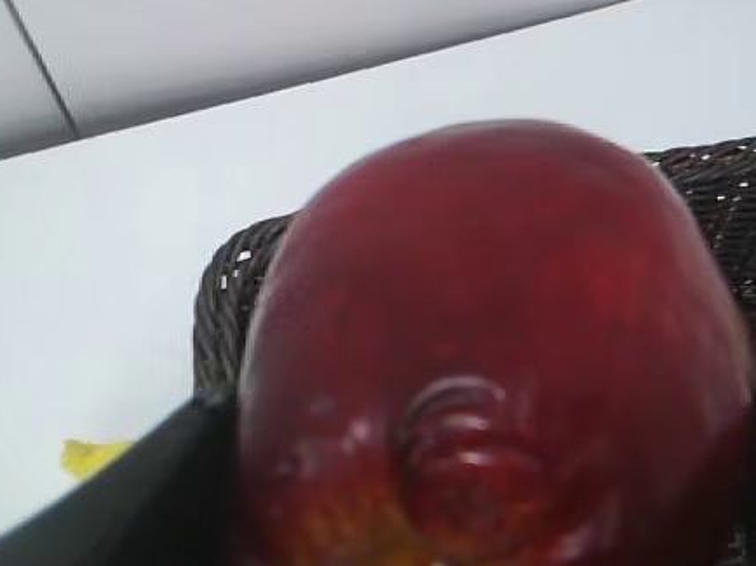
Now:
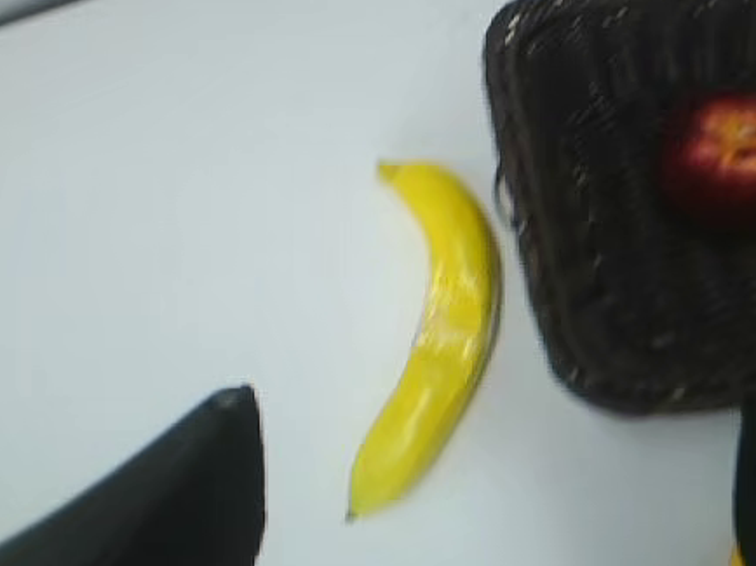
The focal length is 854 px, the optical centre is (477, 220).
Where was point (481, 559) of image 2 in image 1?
out of view
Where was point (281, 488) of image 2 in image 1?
out of view
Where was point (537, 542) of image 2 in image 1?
out of view
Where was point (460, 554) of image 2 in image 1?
out of view
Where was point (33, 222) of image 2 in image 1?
out of view
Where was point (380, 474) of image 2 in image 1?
out of view
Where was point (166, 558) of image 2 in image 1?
on the gripper
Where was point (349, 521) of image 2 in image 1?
out of view
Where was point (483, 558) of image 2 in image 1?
out of view
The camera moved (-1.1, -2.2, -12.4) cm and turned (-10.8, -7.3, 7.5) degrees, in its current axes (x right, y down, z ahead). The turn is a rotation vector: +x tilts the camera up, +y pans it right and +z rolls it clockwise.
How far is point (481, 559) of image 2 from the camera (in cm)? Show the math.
Match in image 1: out of view, so can't triangulate
Depth by eye ≈ 45.1 cm
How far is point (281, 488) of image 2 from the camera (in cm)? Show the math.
Match in image 1: out of view, so can't triangulate
Depth by eye ≈ 46.5 cm
